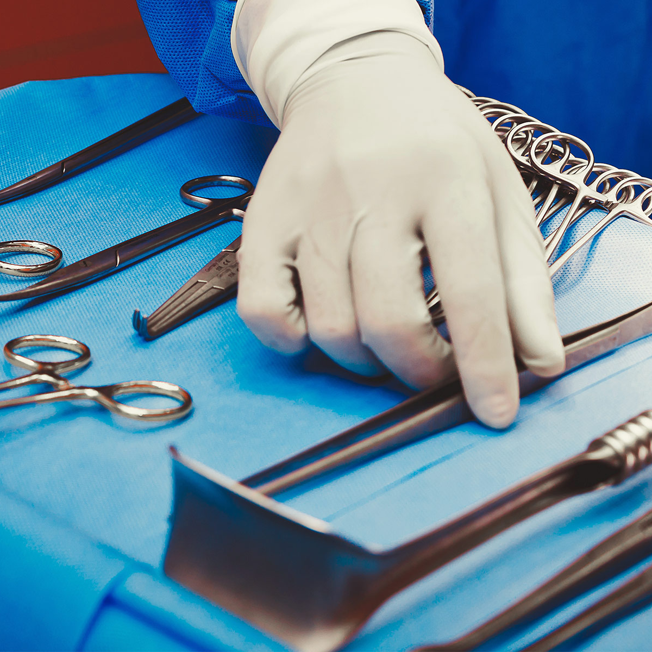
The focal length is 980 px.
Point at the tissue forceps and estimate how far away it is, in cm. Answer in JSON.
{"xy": [454, 406], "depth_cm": 33.8}
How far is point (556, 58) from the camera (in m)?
0.598
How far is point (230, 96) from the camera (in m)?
0.520
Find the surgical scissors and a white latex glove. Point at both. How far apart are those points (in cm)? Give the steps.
Surgical scissors: pixel (148, 238), depth ≈ 43.7 cm
White latex glove: pixel (383, 221), depth ≈ 35.6 cm
Difference across the image ≈ 10.9 cm
Depth difference = 43.7 - 35.6 = 8.1 cm
Total distance = √(difference across the image² + depth difference²) = √(10.9² + 8.1²) = 13.6 cm
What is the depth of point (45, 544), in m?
0.281
